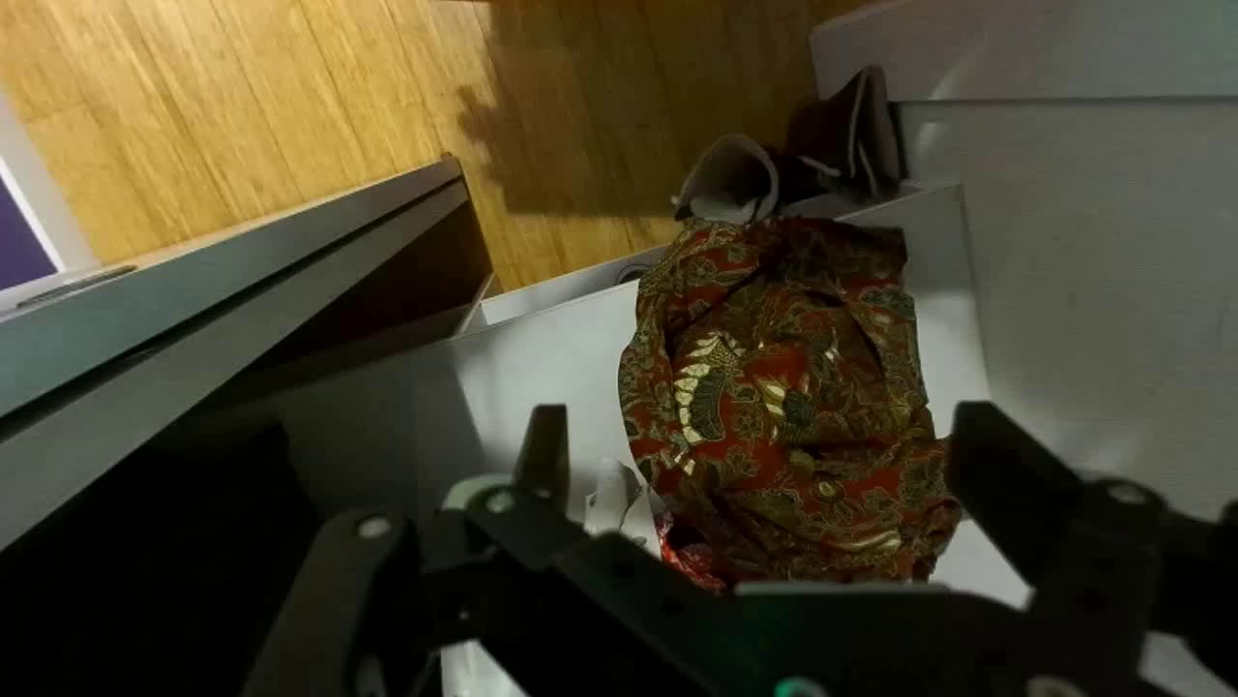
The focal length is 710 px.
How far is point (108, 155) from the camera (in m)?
1.092
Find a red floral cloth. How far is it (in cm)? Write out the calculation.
Pixel: (794, 425)
Endpoints: (784, 219), (791, 578)
Apparent span = √((791 - 784)² + (578 - 219)²) = 359 px
Actual span ≈ 40.5 cm
Depth = focal length × actual span / apparent span = 710 × 40.5 / 359 = 80.1 cm
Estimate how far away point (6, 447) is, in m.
0.223
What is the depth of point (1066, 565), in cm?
9.3
